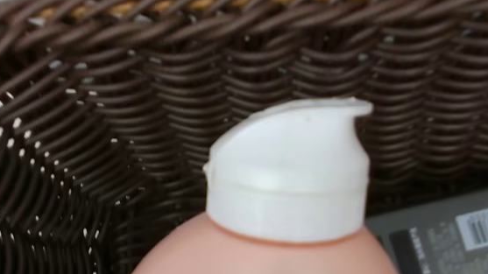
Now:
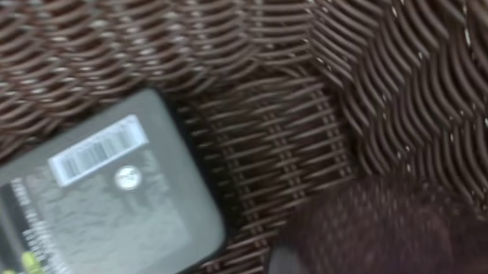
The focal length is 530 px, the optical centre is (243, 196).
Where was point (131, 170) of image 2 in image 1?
out of view
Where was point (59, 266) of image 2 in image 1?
out of view
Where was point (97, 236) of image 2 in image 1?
out of view
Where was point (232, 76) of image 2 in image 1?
out of view
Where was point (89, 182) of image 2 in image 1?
out of view
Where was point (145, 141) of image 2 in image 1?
out of view
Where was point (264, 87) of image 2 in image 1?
out of view
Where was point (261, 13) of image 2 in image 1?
out of view
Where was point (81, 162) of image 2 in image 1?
out of view
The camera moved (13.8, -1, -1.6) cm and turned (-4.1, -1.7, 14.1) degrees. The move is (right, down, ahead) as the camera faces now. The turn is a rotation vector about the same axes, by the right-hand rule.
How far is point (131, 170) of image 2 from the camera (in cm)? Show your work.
Same point in image 1: out of view, so can't triangulate
Depth ≈ 18.2 cm
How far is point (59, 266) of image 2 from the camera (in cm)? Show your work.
Same point in image 1: out of view, so can't triangulate
Depth ≈ 18.2 cm
